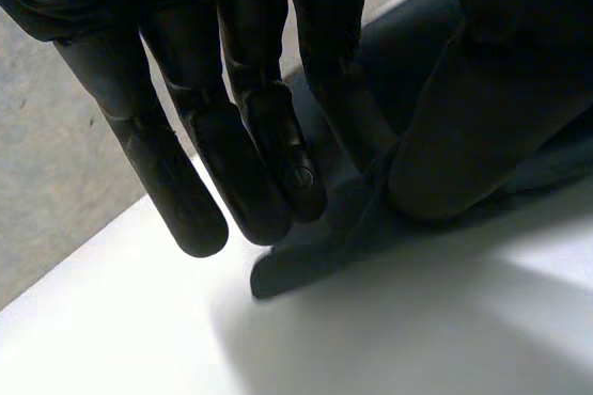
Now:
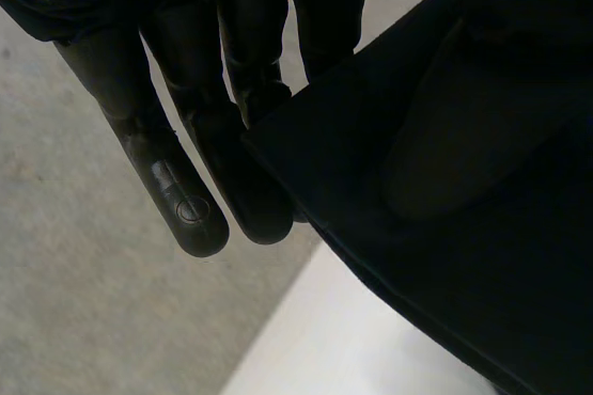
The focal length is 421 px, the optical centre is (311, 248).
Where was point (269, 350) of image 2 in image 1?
[115, 239]
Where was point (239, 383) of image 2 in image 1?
[63, 273]
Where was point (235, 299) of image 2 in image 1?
[88, 167]
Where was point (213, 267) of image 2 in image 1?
[67, 114]
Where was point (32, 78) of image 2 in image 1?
out of view
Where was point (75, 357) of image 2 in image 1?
out of view
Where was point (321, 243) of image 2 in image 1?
hidden
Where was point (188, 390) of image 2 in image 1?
out of view
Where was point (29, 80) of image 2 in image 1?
out of view
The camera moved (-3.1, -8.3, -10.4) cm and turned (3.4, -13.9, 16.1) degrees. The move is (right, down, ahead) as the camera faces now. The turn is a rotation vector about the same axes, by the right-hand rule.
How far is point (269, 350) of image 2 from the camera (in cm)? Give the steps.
Match in image 1: (115, 239)
Lens distortion: small
With the camera's turn undone = (115, 239) rotated by (-3.4, 13.9, -16.1) degrees = (235, 301)
Disparity in y = 301 - 350 = -49 px
Pixels from centre = 301 - 248 = 53 px
Depth = (focal length · move down - pixels from centre · move ahead) / disparity = (421 · (-8.3) - 53 · (-10.4)) / (-49) = (-3494.3 - (-551.2)) / (-49) = -2943.1 / (-49) = 60.1 cm
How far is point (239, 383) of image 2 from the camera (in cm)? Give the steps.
Match in image 1: (63, 273)
Lens distortion: small
With the camera's turn undone = (63, 273) rotated by (-3.4, 13.9, -16.1) degrees = (201, 343)
Disparity in y = 343 - 383 = -40 px
Pixels from centre = 343 - 248 = 95 px
Depth = (focal length · move down - pixels from centre · move ahead) / disparity = (421 · (-8.3) - 95 · (-10.4)) / (-40) = (-3494.3 - (-988)) / (-40) = -2506.3 / (-40) = 62.7 cm
